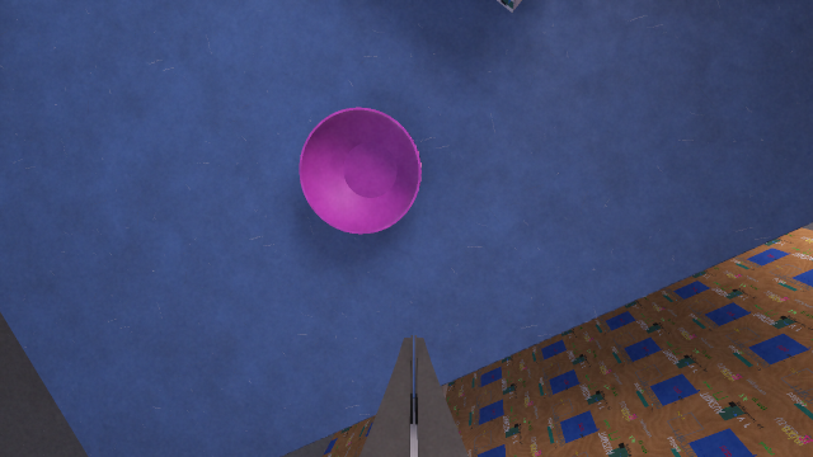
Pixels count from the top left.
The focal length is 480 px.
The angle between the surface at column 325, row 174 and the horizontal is 46 degrees.
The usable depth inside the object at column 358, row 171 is 4.8 cm.
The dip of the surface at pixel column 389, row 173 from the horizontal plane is 1 degree.
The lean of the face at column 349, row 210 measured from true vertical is 43 degrees.
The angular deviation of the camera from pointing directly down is 13 degrees.
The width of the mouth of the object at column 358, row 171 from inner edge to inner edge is 12.7 cm.
